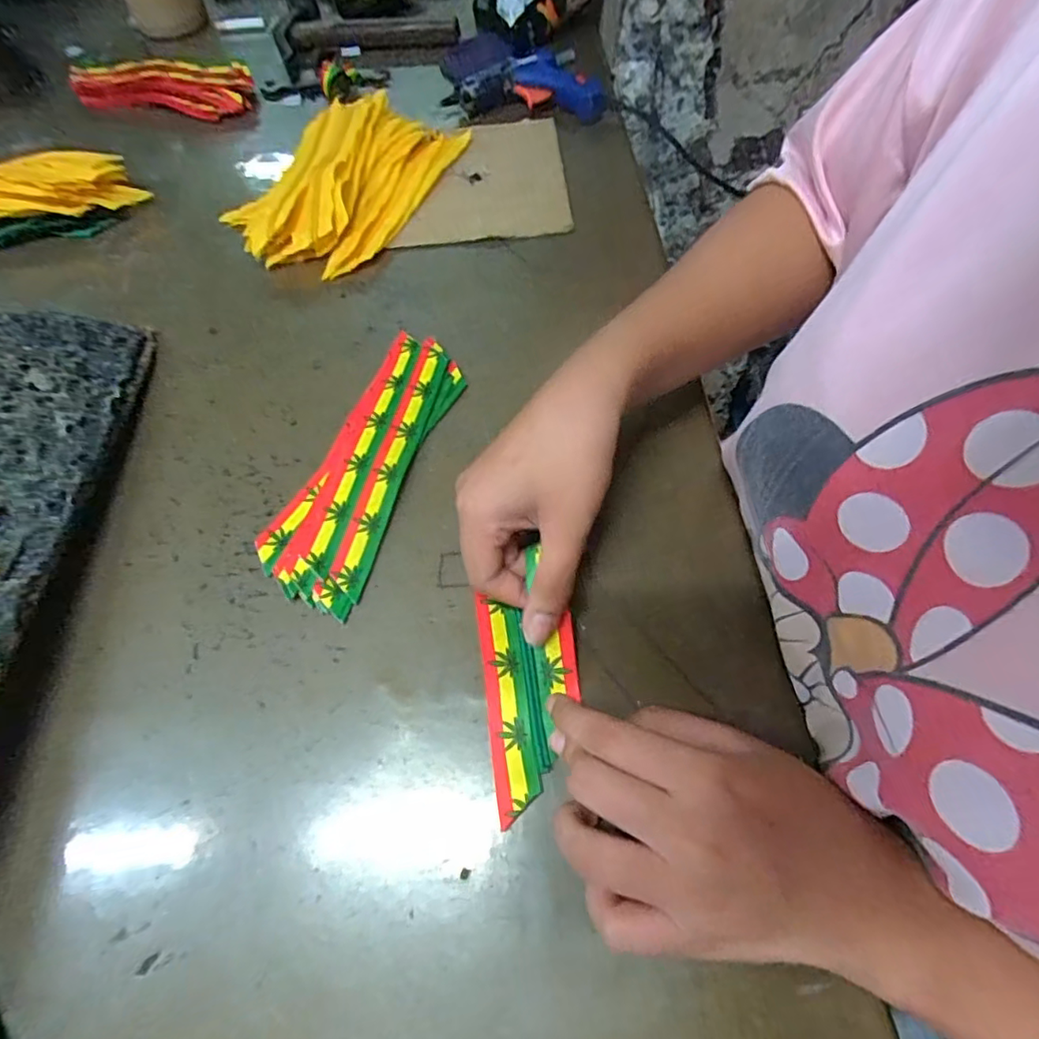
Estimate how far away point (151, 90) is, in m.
0.54
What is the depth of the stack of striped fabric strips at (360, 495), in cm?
34.3
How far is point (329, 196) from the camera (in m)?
0.45
